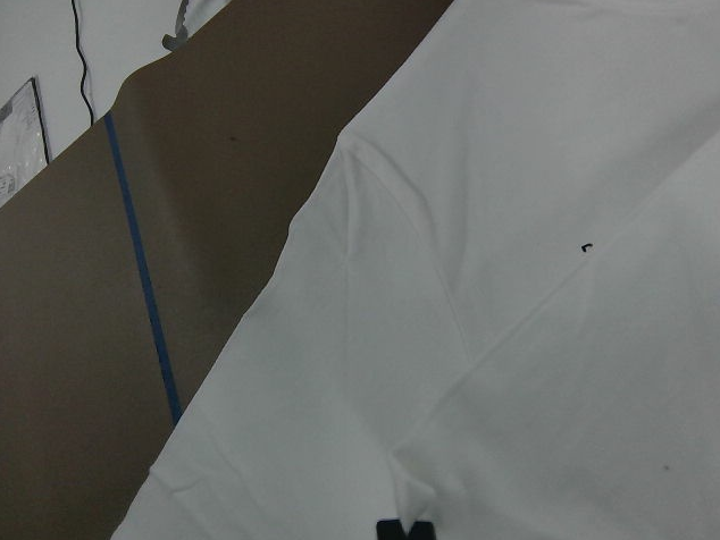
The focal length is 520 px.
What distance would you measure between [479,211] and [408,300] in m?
0.066

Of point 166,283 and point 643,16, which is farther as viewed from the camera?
point 166,283

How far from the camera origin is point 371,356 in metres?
0.319

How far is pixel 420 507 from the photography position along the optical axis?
0.218 metres

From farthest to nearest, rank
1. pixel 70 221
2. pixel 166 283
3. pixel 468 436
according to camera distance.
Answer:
pixel 70 221 > pixel 166 283 > pixel 468 436

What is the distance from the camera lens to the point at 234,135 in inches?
15.92

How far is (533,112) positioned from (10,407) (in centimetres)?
51.3

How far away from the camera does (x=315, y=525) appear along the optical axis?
0.319m

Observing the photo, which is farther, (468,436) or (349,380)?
(349,380)

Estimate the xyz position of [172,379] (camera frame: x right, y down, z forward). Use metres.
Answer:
(-0.141, 0.083, 0.396)

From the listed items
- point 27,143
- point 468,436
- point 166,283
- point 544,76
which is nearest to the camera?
point 468,436

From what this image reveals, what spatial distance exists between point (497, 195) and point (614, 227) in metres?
0.064

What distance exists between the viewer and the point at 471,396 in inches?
10.95

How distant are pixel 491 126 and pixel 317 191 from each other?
0.398 ft

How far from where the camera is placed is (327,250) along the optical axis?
347mm

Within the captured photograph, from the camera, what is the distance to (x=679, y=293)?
247 millimetres

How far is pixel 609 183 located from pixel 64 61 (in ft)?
2.459

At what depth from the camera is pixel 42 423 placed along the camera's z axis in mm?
462

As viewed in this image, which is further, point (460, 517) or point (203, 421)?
point (203, 421)

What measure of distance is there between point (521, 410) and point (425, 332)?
0.067 m

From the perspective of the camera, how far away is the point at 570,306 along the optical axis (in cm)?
26.9

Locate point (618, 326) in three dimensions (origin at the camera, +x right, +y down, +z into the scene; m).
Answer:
(0.126, 0.028, 0.257)

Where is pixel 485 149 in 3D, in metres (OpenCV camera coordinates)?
(0.073, -0.071, 0.306)
